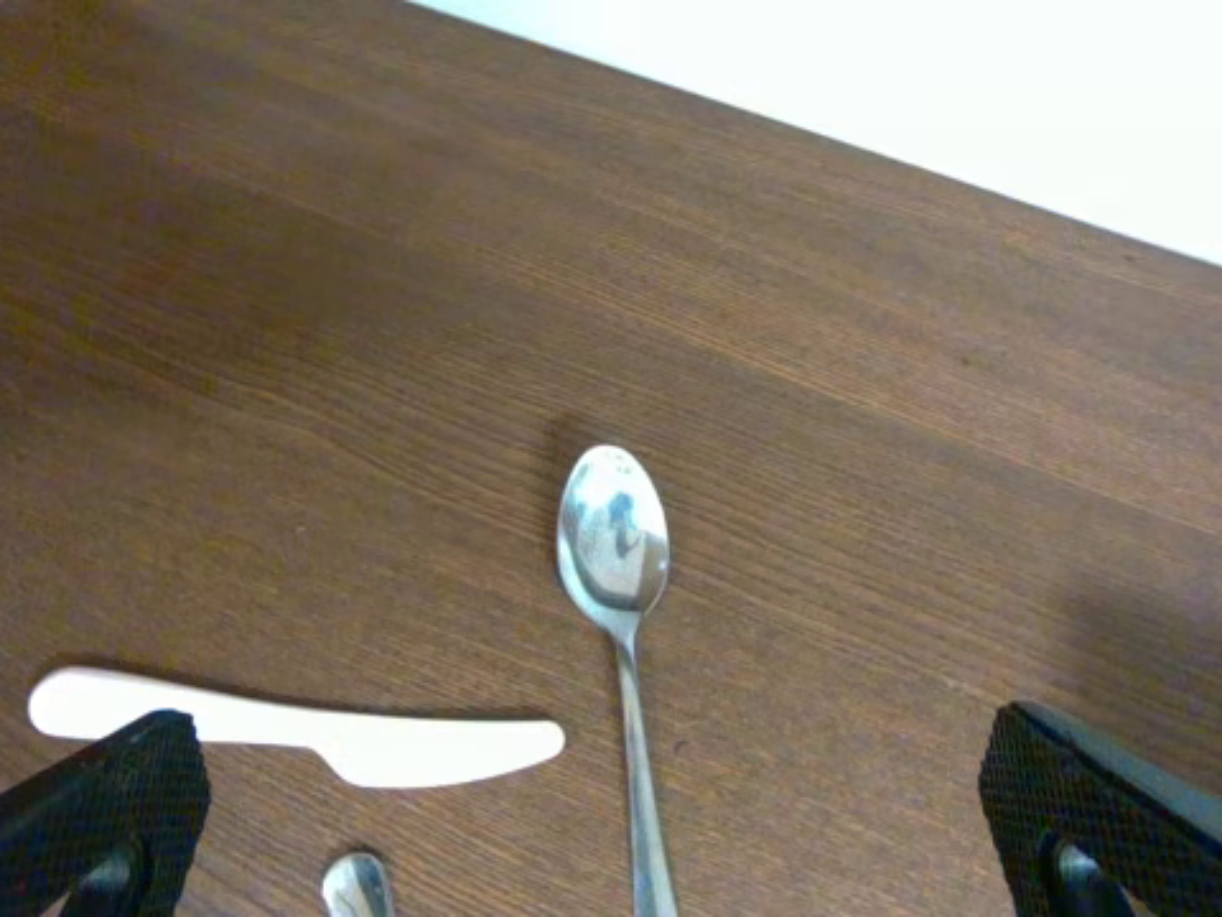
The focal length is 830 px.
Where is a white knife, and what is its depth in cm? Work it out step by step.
Position in the image: (390, 752)
Edges: (28, 704), (539, 764)
Span in pixels = √((539 − 28)² + (764 − 704)²) = 515 px
Physical span ≈ 17.3 cm
Distance = focal length × physical span / span in pixels = 830 × 17.3 / 515 = 27.9 cm
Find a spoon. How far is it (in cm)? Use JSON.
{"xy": [612, 518], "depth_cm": 29.6}
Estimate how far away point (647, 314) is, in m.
0.362
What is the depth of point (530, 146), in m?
0.402
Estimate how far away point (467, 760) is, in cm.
27.7
